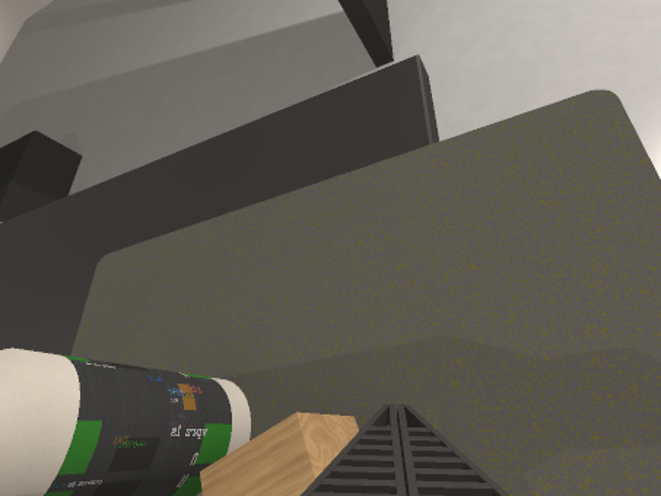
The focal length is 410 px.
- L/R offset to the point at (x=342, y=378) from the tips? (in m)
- 0.024 m left.
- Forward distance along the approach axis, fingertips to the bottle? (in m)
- 0.006 m.
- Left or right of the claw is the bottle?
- Left.
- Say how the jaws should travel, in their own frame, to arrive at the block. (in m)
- 0.046 m left, 0.034 m down and 0.020 m forward.
